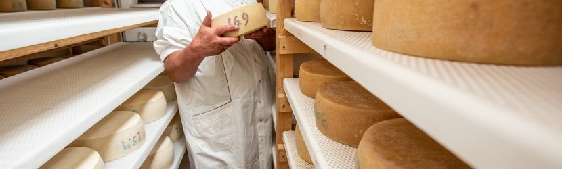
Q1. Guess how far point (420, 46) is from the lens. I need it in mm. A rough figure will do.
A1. 698 mm.

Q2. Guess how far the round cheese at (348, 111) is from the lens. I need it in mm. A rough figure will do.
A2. 1122 mm.

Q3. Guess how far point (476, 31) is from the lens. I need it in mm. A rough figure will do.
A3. 620 mm.

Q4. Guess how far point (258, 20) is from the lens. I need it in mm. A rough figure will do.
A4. 1513 mm.

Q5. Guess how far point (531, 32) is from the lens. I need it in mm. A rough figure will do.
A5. 597 mm.

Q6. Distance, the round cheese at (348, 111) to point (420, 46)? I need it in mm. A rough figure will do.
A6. 453 mm.

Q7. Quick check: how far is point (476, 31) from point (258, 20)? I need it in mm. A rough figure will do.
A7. 995 mm.

